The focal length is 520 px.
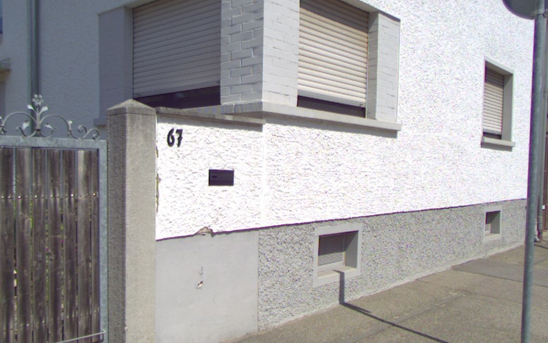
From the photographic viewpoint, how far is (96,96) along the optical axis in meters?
6.19

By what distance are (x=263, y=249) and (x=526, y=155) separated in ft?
27.1

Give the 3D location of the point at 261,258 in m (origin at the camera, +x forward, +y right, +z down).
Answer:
(4.57, -0.12, 0.74)

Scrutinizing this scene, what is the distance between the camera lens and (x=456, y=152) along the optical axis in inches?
318

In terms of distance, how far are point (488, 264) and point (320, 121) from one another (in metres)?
4.65

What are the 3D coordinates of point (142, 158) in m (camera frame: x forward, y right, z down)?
(3.50, -0.91, -0.09)

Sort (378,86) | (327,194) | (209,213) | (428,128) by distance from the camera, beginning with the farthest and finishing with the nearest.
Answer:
(428,128) → (378,86) → (327,194) → (209,213)

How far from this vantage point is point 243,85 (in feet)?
15.5

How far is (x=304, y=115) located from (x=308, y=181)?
0.63 metres

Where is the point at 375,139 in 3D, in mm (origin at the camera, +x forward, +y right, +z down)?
(6154, 1147, -347)

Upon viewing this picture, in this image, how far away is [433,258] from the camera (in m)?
7.59

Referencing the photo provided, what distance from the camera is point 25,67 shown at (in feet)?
23.0

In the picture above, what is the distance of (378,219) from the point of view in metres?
6.26

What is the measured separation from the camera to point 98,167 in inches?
137

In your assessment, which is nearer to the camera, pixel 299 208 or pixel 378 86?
pixel 299 208

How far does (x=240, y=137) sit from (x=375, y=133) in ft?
7.54

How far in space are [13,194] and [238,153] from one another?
1.86 meters

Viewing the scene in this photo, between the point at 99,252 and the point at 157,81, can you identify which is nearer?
the point at 99,252

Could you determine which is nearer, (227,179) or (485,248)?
(227,179)

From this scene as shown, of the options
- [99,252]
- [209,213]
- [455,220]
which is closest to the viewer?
[99,252]

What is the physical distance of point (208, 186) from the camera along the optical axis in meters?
4.02

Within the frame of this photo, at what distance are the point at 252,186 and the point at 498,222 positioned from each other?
22.7ft

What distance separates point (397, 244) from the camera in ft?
21.7
